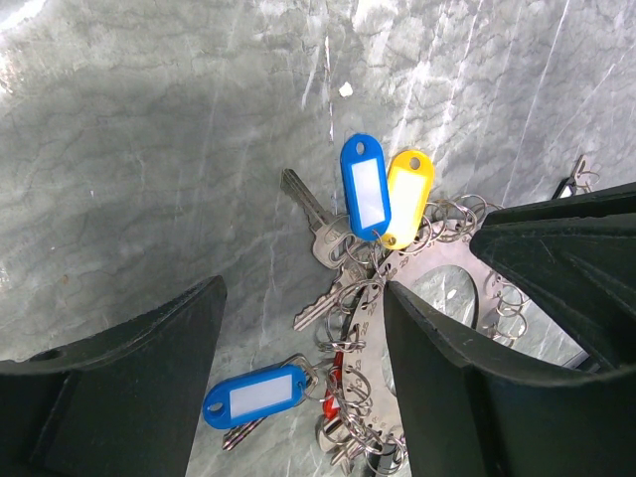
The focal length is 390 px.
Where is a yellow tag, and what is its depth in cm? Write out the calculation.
Position in the image: (411, 173)
Opposite edges: (392, 249), (417, 152)
Apparent span = sqrt((417 - 392)^2 + (249 - 152)^2) = 100 px
Real span: about 4.9 cm
Distance = focal length * real span / apparent span = 390 * 4.9 / 100 = 19.1 cm
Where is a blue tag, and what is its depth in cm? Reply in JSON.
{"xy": [241, 399], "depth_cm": 17.0}
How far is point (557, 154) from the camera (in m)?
0.270
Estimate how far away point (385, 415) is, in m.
0.234
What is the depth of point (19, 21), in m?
0.103
